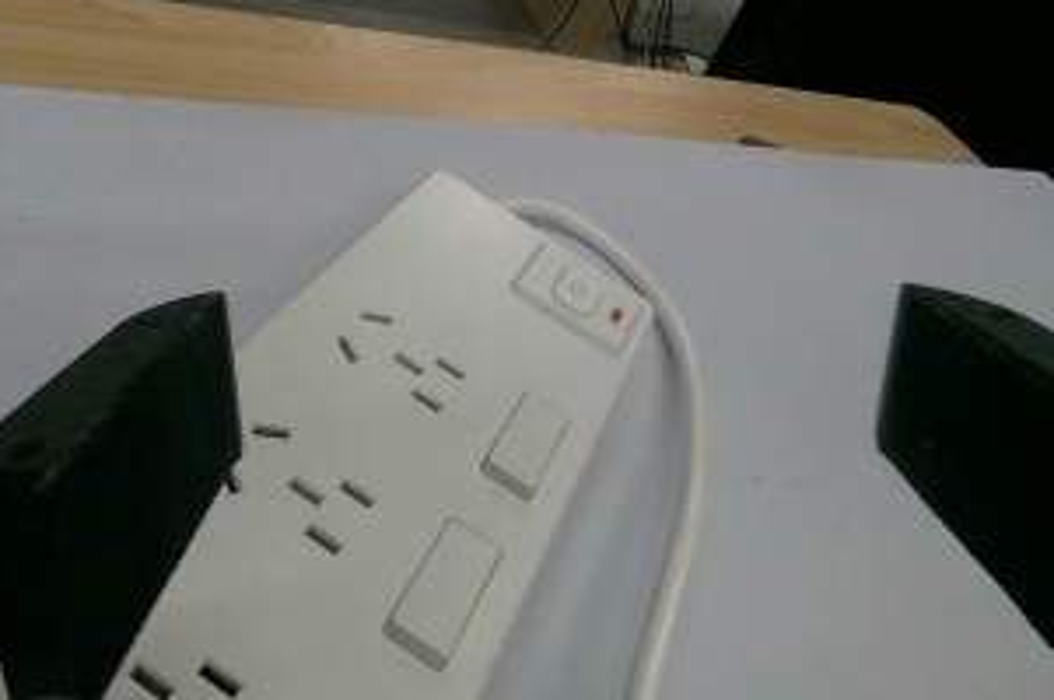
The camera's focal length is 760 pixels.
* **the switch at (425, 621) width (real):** 1.4 cm.
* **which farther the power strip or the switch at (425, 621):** The power strip.
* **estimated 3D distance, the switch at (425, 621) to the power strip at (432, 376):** 6.1 cm.
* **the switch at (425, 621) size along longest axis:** 2.8 cm.
